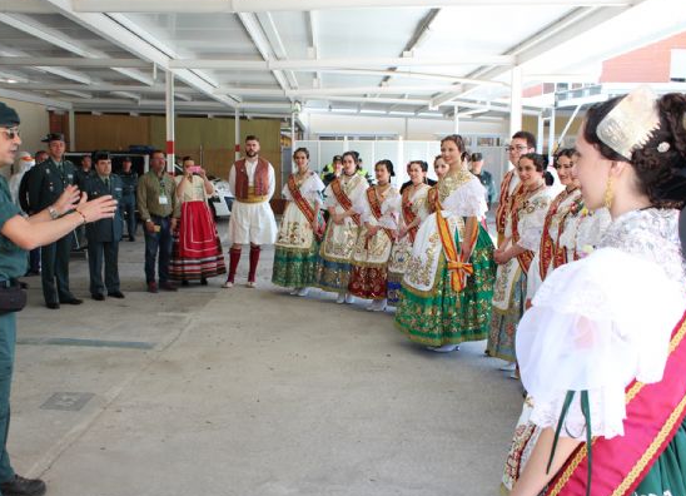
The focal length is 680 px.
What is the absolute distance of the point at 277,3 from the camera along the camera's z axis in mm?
5692

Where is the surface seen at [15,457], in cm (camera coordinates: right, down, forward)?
(-151, 97, 310)

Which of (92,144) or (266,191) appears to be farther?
(92,144)

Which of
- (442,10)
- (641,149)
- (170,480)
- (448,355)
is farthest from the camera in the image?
(442,10)

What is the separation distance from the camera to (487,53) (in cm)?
896

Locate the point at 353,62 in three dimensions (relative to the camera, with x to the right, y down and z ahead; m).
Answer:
(0.13, -2.37, 8.70)

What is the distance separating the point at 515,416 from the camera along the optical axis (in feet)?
12.6

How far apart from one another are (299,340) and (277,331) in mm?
332

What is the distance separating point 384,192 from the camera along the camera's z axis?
21.2 feet

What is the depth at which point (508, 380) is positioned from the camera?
451cm

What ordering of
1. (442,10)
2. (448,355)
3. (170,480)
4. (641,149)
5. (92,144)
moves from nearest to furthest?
(641,149)
(170,480)
(448,355)
(442,10)
(92,144)

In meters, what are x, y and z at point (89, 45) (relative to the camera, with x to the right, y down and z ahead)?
(-3.23, -2.57, 8.59)

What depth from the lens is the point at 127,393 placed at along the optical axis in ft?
13.2

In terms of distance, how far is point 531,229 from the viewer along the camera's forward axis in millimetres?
4150

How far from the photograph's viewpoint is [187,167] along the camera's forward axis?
7559mm

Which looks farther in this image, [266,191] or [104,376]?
[266,191]

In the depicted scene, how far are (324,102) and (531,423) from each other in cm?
1694

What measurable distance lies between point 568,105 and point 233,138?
30.5 feet

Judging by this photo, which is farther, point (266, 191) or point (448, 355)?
point (266, 191)

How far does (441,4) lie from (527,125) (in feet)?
54.8

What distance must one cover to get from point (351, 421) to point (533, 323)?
258 centimetres

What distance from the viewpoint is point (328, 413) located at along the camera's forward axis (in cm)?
380

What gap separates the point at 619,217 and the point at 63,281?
5.98 meters
